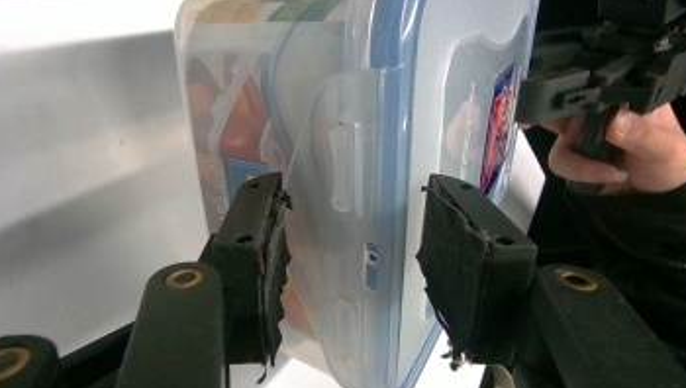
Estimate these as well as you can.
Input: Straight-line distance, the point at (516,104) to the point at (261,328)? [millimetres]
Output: It comes to 194 mm.
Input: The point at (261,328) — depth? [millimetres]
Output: Roughly 79 mm.
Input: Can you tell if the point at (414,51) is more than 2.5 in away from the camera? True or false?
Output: True.
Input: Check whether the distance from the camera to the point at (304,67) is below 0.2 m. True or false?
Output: True.
